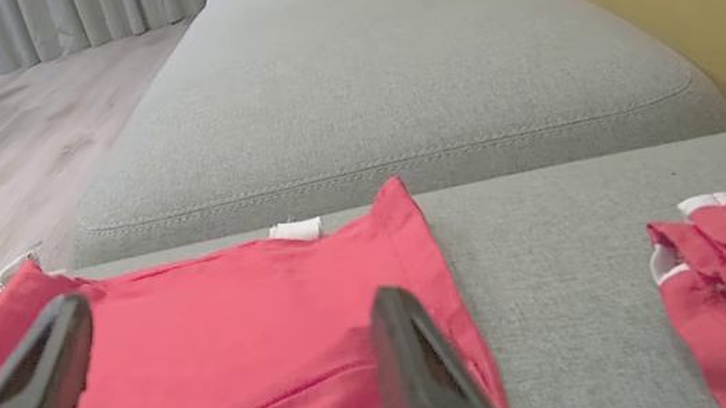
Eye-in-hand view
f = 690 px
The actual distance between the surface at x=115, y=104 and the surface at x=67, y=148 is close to three hundred eighty-six millimetres.
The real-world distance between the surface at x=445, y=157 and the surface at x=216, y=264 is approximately two hundred fifty-two millimetres.
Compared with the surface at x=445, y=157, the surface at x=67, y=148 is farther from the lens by one thousand four hundred twenty-three millimetres.
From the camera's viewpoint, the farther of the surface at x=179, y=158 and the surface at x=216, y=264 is the surface at x=179, y=158.
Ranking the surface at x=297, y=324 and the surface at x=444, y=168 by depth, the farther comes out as the surface at x=444, y=168.
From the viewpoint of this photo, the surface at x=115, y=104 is two thousand three hundred nine millimetres away.
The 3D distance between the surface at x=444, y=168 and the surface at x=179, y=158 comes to two hundred twenty-four millimetres.
